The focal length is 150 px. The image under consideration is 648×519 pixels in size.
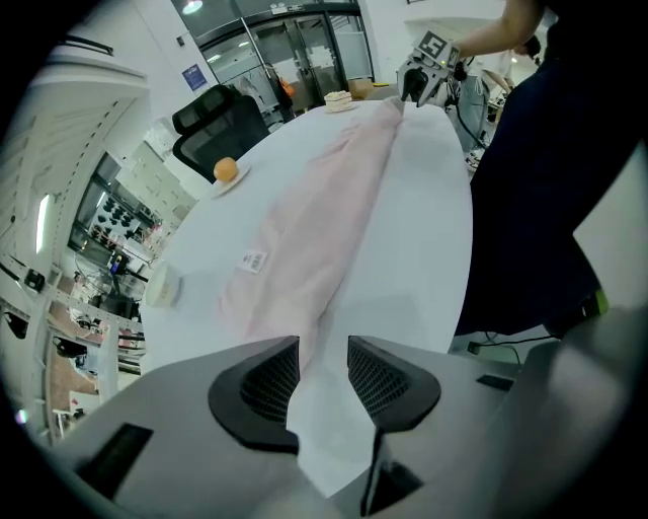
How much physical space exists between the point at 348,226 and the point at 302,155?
0.27 meters

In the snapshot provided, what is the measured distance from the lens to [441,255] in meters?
0.15

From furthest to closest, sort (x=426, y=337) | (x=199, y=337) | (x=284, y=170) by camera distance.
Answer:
(x=284, y=170)
(x=199, y=337)
(x=426, y=337)

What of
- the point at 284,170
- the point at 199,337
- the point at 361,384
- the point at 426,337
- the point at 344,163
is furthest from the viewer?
the point at 284,170

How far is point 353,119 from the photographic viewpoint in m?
0.38

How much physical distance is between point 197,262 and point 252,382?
31.0cm

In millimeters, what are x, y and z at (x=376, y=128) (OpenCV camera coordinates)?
(135, -338, 306)

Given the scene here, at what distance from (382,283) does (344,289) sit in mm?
41

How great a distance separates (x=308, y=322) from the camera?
5.92 inches

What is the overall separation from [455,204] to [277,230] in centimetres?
26.7

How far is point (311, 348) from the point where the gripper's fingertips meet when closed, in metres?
0.05

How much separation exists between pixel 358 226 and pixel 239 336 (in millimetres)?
209

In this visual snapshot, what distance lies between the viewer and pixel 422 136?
0.27m

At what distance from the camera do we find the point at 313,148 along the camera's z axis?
1.102ft

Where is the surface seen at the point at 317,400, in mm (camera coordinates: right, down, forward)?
(-6, 139, 118)

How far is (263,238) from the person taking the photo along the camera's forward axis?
0.23 m

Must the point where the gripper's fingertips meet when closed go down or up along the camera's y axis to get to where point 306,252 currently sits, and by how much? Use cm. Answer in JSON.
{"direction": "up", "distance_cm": 6.2}

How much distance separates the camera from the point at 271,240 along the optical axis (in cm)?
22.0

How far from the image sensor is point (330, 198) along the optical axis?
8.95 inches

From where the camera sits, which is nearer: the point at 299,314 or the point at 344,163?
the point at 299,314

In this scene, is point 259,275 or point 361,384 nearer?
point 361,384

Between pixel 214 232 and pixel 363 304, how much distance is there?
0.33 m

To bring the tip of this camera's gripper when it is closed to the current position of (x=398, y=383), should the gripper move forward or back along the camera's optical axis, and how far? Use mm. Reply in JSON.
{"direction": "back", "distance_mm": 52}

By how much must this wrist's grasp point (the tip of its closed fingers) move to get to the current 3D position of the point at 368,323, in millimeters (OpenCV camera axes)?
(36, 10, 31)

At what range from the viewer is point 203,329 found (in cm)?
18.6

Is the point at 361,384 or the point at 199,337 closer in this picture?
the point at 361,384

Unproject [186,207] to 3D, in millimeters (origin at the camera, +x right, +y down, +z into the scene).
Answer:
(-2941, -1137, 2527)
